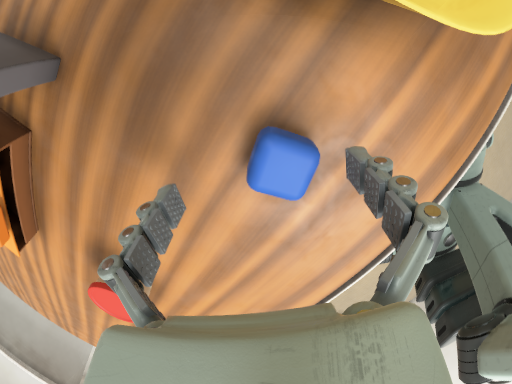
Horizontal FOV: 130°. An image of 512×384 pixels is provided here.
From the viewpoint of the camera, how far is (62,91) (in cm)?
14.2

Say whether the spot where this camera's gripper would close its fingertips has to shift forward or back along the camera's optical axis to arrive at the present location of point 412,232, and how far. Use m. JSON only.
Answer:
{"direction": "back", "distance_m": 0.083}

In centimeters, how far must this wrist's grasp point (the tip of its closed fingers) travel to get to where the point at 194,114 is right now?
7.3

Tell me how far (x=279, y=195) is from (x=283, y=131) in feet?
0.15

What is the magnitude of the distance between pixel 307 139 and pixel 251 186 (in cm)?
5.2

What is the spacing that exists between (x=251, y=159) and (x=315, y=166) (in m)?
0.04

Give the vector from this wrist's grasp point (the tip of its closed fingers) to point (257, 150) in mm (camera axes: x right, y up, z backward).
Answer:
(-2, 19, 3)

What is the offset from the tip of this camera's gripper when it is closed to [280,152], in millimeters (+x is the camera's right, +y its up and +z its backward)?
(13, 17, 7)

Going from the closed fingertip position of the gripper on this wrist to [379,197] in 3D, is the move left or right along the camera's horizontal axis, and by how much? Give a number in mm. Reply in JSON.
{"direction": "right", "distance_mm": 57}

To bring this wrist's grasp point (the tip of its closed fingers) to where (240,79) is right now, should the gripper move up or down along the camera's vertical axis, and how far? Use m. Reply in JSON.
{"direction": "up", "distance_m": 0.073}

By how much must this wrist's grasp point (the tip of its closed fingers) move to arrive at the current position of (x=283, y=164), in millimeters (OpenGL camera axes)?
(15, 10, 3)

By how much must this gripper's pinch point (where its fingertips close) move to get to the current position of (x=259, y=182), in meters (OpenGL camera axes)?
(-0.001, -0.002, -0.005)

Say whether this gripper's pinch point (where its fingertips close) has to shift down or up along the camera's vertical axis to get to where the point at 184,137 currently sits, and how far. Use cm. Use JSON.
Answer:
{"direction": "up", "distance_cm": 3.5}

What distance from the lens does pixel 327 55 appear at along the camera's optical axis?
13.7 cm

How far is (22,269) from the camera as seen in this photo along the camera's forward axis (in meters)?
0.32

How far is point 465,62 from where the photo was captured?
121 mm

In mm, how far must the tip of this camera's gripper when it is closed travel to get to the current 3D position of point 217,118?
59

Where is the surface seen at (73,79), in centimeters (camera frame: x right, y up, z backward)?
(-16.4, 10.1, -13.8)

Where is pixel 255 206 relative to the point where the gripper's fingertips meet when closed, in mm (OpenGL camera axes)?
(-3, -22, -56)

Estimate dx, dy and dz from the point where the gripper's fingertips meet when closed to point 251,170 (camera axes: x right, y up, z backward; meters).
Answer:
(-0.006, 0.006, -0.005)
